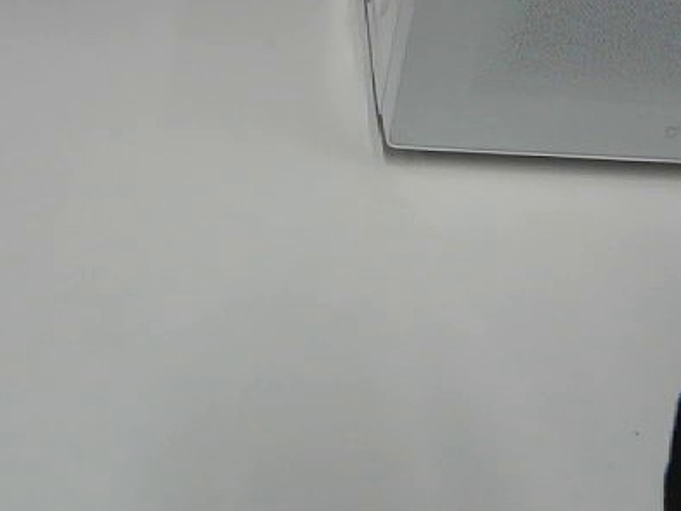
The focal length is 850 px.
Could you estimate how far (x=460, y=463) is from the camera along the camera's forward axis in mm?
387

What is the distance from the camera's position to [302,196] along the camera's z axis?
490 mm

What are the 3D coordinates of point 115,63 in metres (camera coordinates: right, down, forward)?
(-0.149, -0.127, 0.560)

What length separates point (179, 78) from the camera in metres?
0.554

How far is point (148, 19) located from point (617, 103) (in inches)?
12.63

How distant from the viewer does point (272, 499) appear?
36.6cm

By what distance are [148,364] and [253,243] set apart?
3.65 inches

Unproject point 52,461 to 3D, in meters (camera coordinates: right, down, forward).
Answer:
(-0.123, 0.088, 0.369)

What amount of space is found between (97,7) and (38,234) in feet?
0.715

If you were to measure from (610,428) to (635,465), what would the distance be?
1.9 cm

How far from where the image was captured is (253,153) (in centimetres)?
51.2

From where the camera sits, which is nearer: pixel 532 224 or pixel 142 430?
pixel 142 430

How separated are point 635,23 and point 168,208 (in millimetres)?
267

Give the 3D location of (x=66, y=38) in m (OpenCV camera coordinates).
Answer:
(-0.185, -0.146, 0.573)

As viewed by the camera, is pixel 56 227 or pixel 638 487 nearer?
pixel 638 487

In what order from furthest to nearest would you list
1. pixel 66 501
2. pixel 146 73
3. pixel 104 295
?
pixel 146 73
pixel 104 295
pixel 66 501

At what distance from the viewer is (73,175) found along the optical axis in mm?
486

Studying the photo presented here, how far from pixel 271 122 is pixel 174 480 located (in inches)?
9.64

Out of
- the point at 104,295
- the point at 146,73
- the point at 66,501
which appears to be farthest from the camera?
the point at 146,73

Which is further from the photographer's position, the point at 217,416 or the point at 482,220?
the point at 482,220

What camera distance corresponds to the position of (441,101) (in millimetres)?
474

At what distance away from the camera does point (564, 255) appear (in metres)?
0.471

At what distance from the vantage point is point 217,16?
60.3 centimetres
